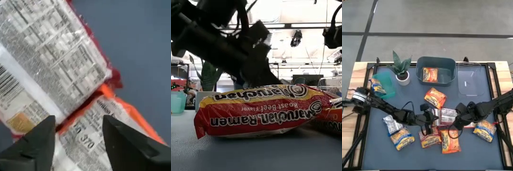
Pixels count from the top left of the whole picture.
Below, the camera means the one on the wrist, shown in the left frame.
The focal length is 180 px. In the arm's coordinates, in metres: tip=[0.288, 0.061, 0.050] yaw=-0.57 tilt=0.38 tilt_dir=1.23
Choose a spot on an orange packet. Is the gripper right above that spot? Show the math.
Orange packet: pixel (97, 141)
Spot straight below the gripper: (83, 119)
Offset right in the image ~ 0.010 m
Offset up in the image ~ -0.016 m
Image right, in the arm's axes = (cos(yaw), sin(yaw)) = (cos(-0.57), sin(-0.57)) = (0.842, -0.540)
Image up, in the arm's axes = (-sin(yaw), cos(yaw)) = (0.540, 0.842)
Move = offset right * image right + offset up * image up = 0.010 * (0.842, -0.540) + (-0.016) * (0.540, 0.842) = (0.000, -0.019) m
Goal = tip + move = (0.288, 0.061) + (0.000, -0.019) = (0.288, 0.042) m
Distance to move = sqrt(0.000**2 + (-0.019)**2) = 0.019 m
Lined up (within 0.02 m)? 0.019 < 0.02, so yes
